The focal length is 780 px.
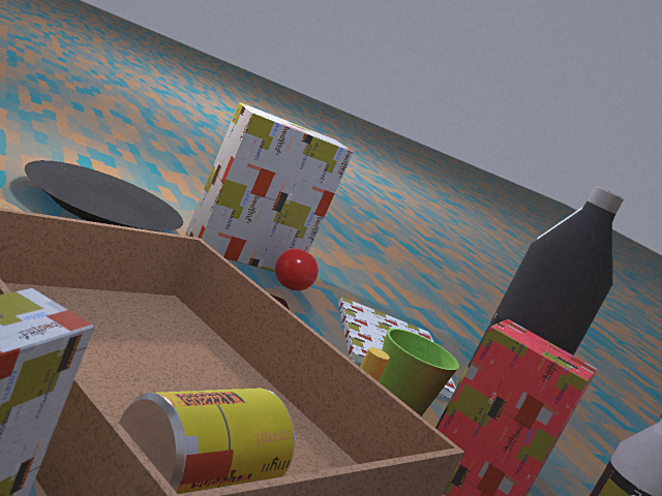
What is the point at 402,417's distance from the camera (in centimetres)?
67.6

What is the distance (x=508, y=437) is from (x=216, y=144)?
1.440m

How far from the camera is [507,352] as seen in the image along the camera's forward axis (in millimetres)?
696

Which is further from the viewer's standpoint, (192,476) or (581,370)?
(581,370)

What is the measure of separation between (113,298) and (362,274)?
0.627 metres

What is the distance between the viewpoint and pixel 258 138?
106.5 cm

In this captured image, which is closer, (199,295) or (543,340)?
(543,340)

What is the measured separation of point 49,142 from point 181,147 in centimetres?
47.2

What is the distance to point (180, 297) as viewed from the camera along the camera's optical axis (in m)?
0.888

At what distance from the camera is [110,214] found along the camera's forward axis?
106.8cm

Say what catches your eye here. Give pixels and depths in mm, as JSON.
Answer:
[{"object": "cup", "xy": [414, 372], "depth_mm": 808}, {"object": "plate", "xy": [102, 196], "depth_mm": 1130}, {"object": "box", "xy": [267, 188], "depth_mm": 1100}, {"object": "can", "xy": [212, 436], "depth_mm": 512}]

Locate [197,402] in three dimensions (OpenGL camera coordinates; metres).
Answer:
(-0.090, -0.104, -0.523)

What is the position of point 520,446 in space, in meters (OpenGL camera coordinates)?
(0.168, -0.177, -0.692)

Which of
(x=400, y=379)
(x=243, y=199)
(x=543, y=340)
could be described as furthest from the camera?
(x=243, y=199)

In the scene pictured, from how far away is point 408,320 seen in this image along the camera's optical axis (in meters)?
1.220

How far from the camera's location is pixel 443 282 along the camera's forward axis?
159.6 cm

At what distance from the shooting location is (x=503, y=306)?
2.573 feet

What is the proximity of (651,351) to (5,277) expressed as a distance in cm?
157.4
